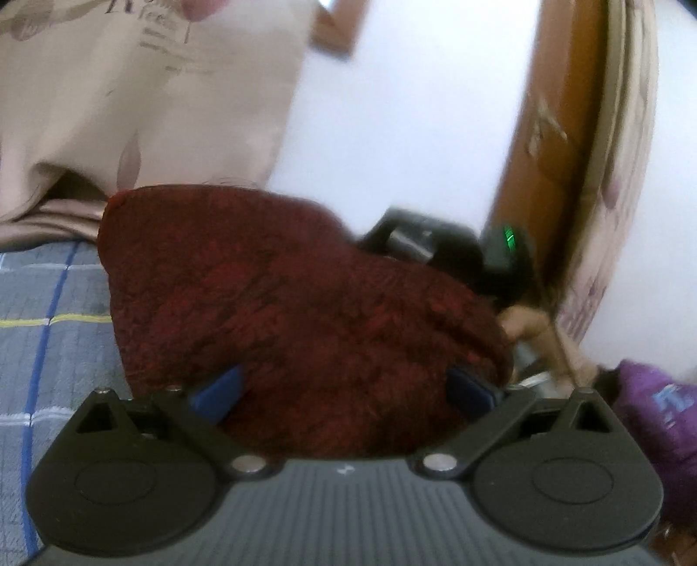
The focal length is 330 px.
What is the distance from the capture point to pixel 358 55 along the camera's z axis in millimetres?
426

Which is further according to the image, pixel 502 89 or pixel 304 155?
pixel 502 89

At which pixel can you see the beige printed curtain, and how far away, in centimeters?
[144, 100], 28.8 centimeters

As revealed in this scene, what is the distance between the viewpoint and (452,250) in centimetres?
20.6

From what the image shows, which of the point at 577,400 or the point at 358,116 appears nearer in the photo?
the point at 577,400

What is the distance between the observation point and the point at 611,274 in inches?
39.99

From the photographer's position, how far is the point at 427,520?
0.045 metres

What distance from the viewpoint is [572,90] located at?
0.670 m

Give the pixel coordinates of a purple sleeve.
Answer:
(654, 413)

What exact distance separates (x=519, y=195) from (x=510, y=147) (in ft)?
0.494

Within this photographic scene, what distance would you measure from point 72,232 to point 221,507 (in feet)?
1.427

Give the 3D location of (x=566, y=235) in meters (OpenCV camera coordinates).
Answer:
(0.793, -0.203, 0.960)

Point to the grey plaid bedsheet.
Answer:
(47, 314)

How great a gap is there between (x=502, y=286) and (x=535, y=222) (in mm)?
840

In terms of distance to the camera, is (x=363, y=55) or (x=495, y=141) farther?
(x=495, y=141)

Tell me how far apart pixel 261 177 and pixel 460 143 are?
427 mm

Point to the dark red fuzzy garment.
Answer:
(296, 322)

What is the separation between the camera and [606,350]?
41.61 inches

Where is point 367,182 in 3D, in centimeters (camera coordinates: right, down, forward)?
(3.9, -19.6, 56.2)

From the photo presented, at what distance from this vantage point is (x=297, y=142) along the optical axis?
1.525 ft

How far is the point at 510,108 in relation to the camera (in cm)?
61.5

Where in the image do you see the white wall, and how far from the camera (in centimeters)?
(401, 109), 51.4 centimeters
